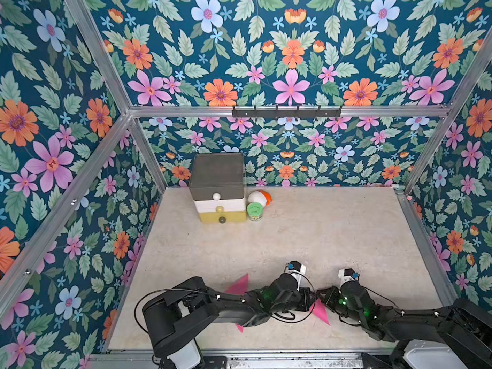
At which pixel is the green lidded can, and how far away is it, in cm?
(255, 210), 107.0 cm
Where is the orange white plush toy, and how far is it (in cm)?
(258, 195), 111.9 cm
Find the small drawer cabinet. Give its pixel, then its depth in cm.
(217, 190), 95.6 cm
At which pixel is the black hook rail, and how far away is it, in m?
(255, 114), 0.931 m
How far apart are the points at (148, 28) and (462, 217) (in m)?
1.208
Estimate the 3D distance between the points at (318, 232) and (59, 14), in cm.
104.7
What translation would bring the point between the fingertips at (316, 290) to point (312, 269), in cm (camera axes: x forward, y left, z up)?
7.2, 0.2, 5.6
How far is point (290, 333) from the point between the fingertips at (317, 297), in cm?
14.6
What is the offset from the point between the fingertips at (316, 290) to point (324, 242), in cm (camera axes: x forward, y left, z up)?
15.2, -5.9, 14.9
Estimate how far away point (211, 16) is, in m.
0.733
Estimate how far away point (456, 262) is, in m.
0.953
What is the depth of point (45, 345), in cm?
63.9
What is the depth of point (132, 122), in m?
0.958
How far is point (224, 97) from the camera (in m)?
0.920
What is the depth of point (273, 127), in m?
1.025
